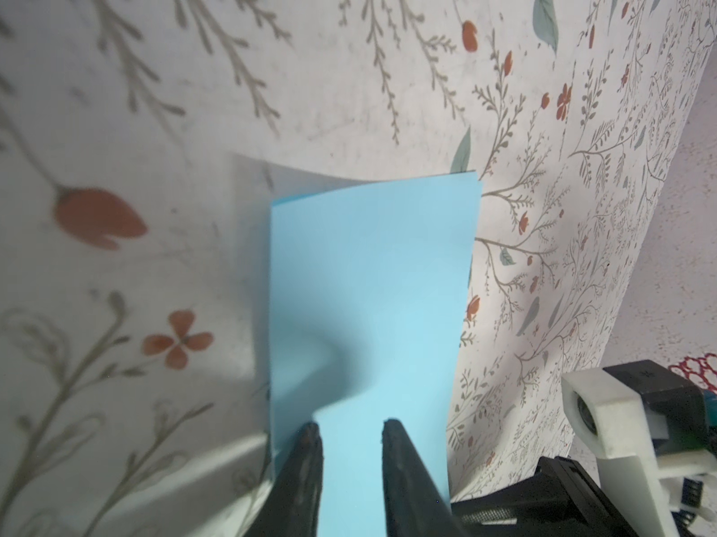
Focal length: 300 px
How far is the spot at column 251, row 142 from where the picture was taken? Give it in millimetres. 62
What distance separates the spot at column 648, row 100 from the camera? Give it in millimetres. 273
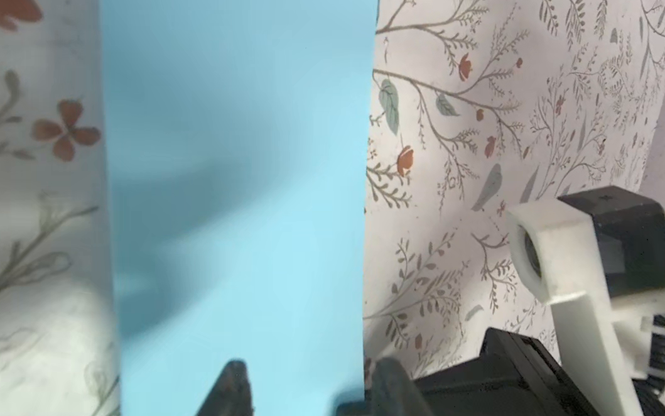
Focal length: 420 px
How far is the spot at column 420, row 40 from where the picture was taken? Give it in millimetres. 163
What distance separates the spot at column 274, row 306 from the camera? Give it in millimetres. 150
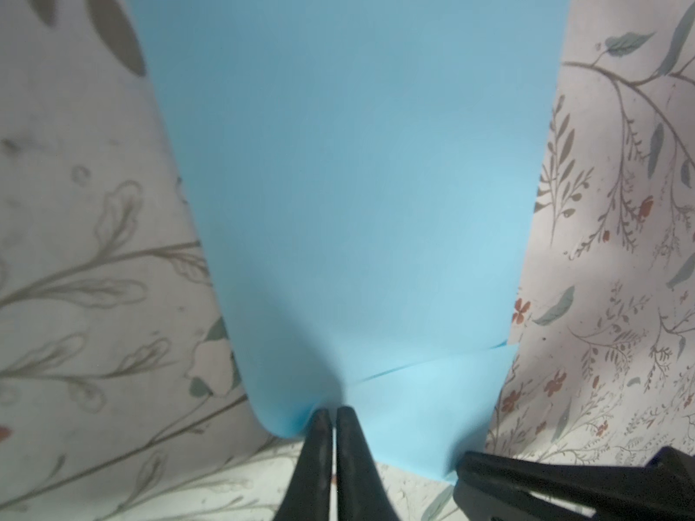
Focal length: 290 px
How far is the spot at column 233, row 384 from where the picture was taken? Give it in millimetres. 79
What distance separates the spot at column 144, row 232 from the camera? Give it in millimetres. 59
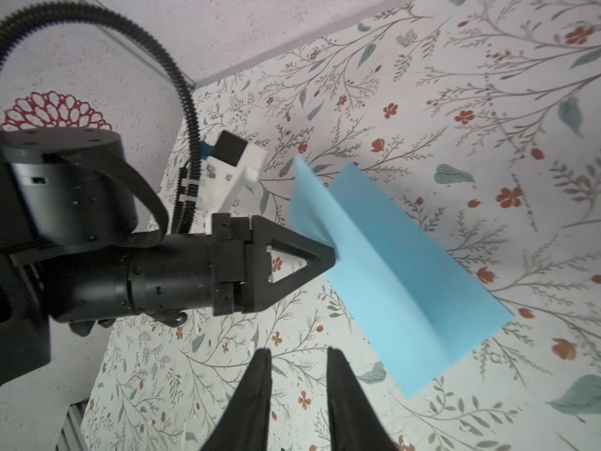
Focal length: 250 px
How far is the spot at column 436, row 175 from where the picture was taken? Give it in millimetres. 233
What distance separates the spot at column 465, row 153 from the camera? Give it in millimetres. 223
